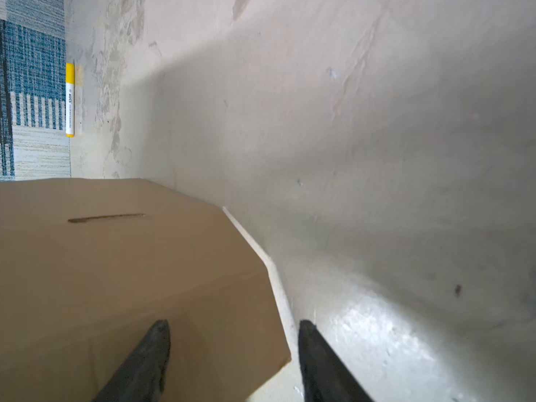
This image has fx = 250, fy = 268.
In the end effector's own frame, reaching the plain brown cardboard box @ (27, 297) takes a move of 7.3 cm to the left, 2.0 cm up and 0.0 cm back.
